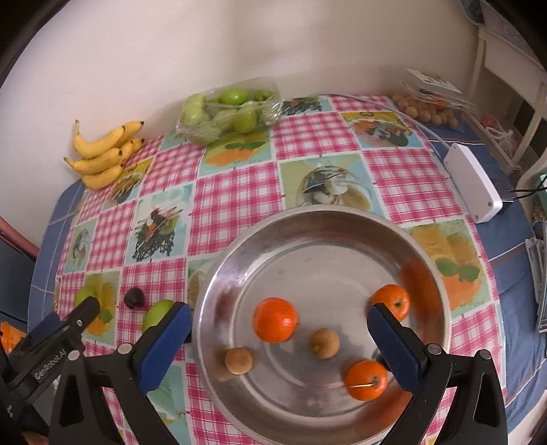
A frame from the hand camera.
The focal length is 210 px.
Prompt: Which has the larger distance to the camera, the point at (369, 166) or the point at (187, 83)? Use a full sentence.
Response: As for the point at (369, 166) and the point at (187, 83), the farther away is the point at (187, 83).

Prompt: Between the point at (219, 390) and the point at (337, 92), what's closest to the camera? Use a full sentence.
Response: Out of the point at (219, 390) and the point at (337, 92), closest to the camera is the point at (219, 390).

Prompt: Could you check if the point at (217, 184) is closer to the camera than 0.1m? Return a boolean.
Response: false

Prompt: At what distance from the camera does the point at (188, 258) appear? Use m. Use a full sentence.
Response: From the viewpoint of this photo, the point at (188, 258) is 0.237m away.

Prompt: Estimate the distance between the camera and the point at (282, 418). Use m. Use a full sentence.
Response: Seen from the camera, the point at (282, 418) lies at a depth of 0.129m.

